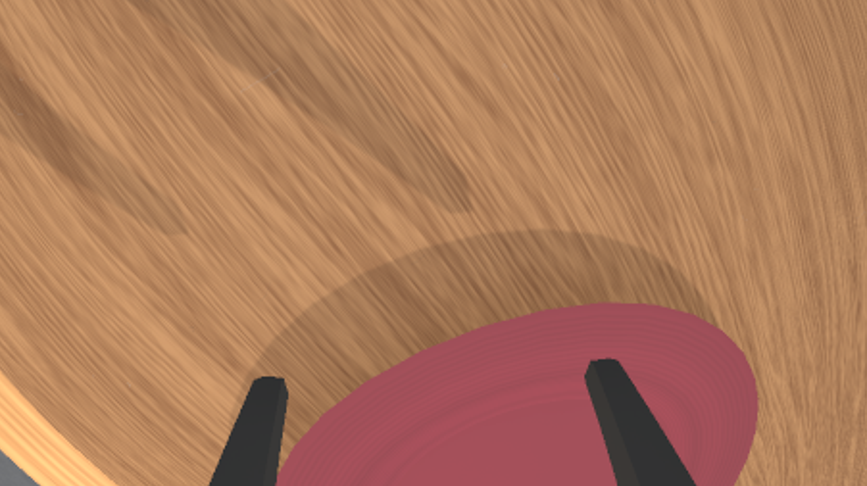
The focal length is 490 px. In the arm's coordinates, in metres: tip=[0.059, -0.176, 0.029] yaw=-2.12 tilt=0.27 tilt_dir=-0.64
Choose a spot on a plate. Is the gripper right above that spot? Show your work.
Plate: pixel (506, 456)
Going straight down, the gripper lands at: (427, 317)
Gap right in the image ≈ 0.029 m
Gap up in the image ≈ -0.059 m
Image right, in the arm's axes = (cos(yaw), sin(yaw)) = (cos(-2.12), sin(-2.12)) = (-0.522, -0.853)
Image up, in the arm's axes = (-sin(yaw), cos(yaw)) = (0.853, -0.522)
Move = gap right · image right + gap up · image up = 0.029 · (-0.522, -0.853) + (-0.059) · (0.853, -0.522) = (-0.065, 0.006) m
New position = tip + move = (0.059, -0.176) + (-0.065, 0.006) = (-0.006, -0.170) m
Length of the move = √((-0.065)² + 0.006²) = 0.065 m
Lined up (within 0.02 m)? 0.065 ≥ 0.02, so no
